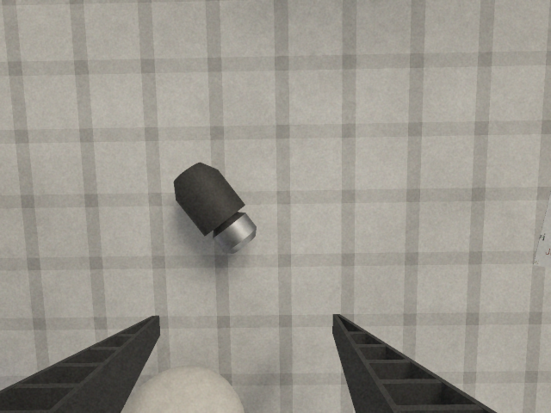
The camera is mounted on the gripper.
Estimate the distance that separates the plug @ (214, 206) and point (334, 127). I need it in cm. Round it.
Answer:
7 cm
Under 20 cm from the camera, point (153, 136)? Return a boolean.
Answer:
True
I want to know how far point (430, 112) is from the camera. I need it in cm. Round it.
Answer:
15 cm
